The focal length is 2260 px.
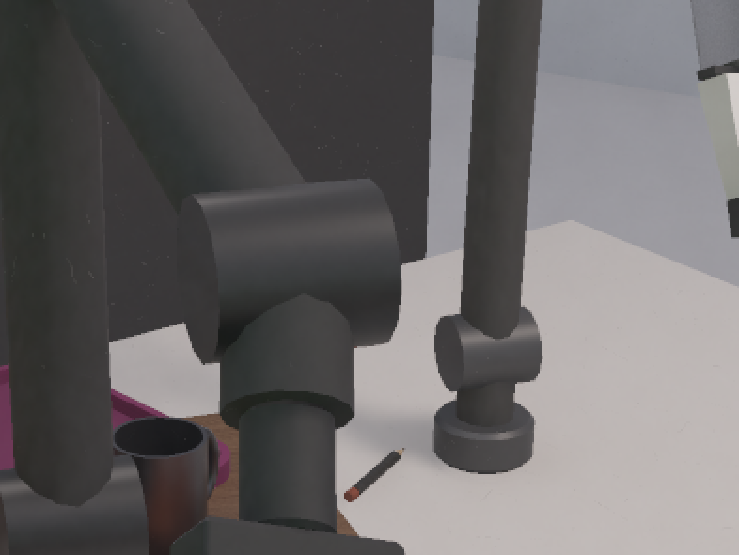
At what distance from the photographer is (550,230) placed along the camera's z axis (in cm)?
230.7

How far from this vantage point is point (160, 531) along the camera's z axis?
1.591m

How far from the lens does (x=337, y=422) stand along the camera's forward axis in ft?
3.308

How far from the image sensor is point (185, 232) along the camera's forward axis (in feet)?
3.372

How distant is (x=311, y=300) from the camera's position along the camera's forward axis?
3.255 ft

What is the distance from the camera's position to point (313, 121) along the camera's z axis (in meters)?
2.399

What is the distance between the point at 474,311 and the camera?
174.6cm

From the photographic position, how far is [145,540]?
1343mm
